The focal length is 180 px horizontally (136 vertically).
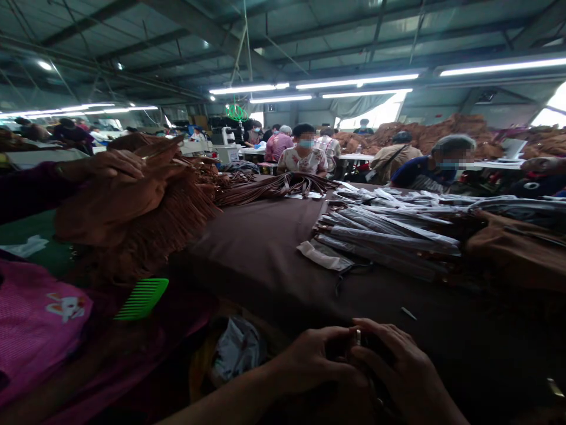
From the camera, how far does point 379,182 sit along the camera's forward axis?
7.451 feet

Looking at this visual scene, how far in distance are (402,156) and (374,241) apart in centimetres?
207.7

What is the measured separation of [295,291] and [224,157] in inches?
124.26

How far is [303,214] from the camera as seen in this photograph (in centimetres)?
76.7

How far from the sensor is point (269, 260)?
50.3cm

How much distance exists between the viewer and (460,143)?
113.9 centimetres

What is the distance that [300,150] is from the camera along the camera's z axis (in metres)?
1.638

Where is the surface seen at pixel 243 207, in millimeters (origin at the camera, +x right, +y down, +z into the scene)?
(-181, -33, 847)

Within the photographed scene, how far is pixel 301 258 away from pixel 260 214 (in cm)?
32.9

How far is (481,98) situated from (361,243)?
32.209 ft

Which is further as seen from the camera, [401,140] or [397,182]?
[401,140]

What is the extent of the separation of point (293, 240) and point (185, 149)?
6.483 meters

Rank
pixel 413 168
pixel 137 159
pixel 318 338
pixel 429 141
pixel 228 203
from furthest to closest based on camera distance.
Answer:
pixel 429 141, pixel 413 168, pixel 228 203, pixel 137 159, pixel 318 338

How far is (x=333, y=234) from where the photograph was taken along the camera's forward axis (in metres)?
0.577

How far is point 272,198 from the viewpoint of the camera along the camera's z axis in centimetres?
94.4

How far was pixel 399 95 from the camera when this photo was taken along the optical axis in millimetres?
7133

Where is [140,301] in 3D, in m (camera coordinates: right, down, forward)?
(-0.324, 0.268, 0.420)

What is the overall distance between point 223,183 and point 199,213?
704mm

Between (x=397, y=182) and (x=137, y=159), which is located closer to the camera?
(x=137, y=159)

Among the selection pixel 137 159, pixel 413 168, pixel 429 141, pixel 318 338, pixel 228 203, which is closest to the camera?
pixel 318 338

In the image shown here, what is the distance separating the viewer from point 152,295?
0.430m

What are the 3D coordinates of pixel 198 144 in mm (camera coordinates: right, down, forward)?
(-2609, -2782, 5673)

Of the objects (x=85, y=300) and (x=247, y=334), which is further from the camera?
(x=247, y=334)
